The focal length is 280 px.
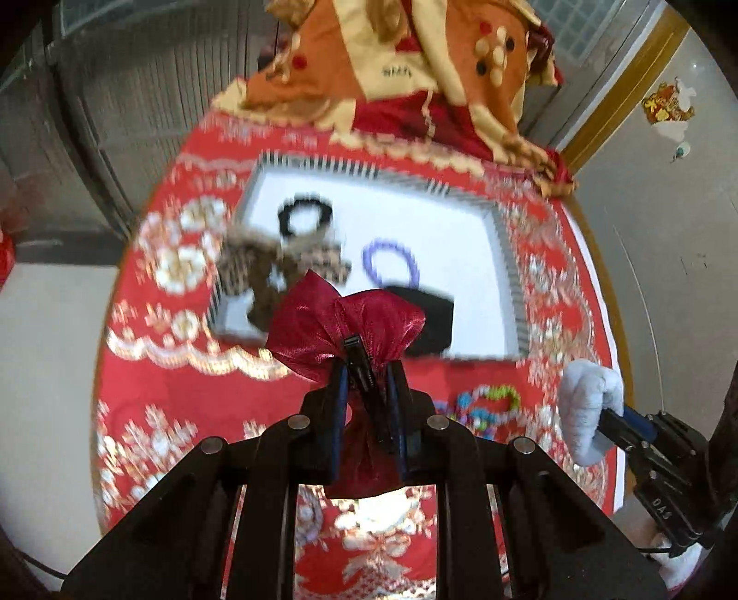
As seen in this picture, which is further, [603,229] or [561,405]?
[603,229]

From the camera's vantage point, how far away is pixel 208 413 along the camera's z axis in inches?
8.58

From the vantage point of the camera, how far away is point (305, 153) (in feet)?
1.208

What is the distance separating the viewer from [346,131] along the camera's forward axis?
401 millimetres

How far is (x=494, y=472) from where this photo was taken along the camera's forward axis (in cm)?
6.4

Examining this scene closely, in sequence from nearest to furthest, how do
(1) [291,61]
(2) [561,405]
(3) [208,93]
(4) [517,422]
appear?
(2) [561,405] → (4) [517,422] → (1) [291,61] → (3) [208,93]

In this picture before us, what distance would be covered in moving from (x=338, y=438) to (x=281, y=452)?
1.7 cm

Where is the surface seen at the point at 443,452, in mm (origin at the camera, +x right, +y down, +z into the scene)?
(21, 41, 69)

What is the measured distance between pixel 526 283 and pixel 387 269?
0.719 feet

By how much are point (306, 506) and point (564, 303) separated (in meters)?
0.451

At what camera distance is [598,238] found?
2.119 feet

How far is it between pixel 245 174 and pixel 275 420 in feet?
1.001

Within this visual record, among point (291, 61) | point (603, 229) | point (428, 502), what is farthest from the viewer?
point (603, 229)

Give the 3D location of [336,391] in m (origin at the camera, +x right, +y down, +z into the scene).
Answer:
(-0.010, 0.030, 0.093)

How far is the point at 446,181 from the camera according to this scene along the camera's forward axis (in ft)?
1.356

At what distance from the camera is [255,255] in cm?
25.2

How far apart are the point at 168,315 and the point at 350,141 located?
1.161 ft

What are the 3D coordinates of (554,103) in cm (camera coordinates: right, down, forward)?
(55.0, -57.6, 53.5)

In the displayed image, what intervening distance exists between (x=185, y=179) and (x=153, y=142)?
0.670 metres

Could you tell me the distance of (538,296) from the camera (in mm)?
367

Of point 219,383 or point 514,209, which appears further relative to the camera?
point 514,209

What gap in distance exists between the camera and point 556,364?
12.95 inches

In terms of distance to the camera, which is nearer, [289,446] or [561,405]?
[289,446]
